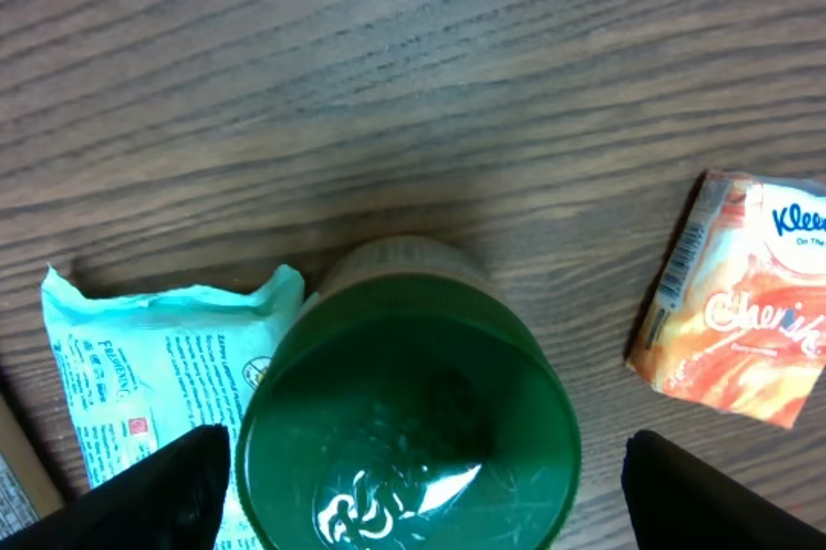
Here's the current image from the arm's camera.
Operator: You're looking through the wrist camera. How would you move to aim straight at the barcode at (684, 257)?
Robot: Slide 8.3 centimeters right and 0.9 centimeters up.
Operator: Left or right of the claw is the packet at (779, 245)?
Robot: Right.
Operator: Along the gripper's pointing direction, would the barcode at (684, 257) lie beyond a 18 centimeters advance?
Robot: no
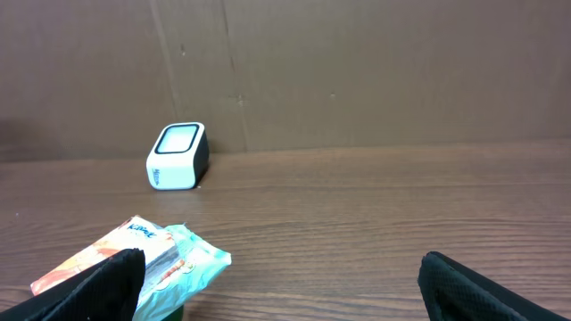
Operator: You're looking through the wrist camera. How would you move to aim straight at the soft green packet?
Robot: Slide 6.5 centimeters left and 8.5 centimeters down.
Operator: Along the gripper's pointing direction, would the soft green packet lie beyond a 4 centimeters advance?
Robot: yes
